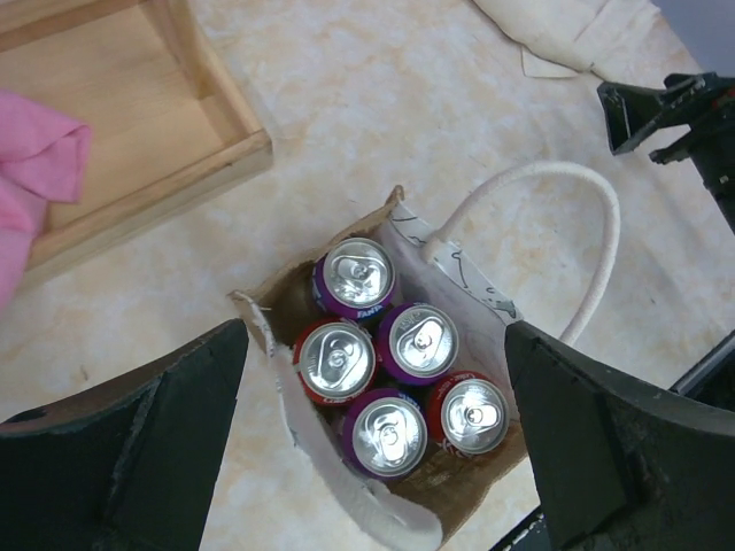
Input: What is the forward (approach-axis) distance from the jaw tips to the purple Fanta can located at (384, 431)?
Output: Approximately 39 mm.
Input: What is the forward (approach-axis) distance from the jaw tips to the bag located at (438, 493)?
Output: Approximately 15 mm.
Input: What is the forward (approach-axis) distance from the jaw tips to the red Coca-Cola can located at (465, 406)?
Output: Approximately 59 mm.
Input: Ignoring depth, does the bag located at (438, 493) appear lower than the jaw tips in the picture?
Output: Yes.
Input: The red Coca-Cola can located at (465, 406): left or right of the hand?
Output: For the red Coca-Cola can located at (465, 406), it's right.
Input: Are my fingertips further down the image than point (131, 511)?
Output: No.
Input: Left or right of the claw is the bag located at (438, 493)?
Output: Right.
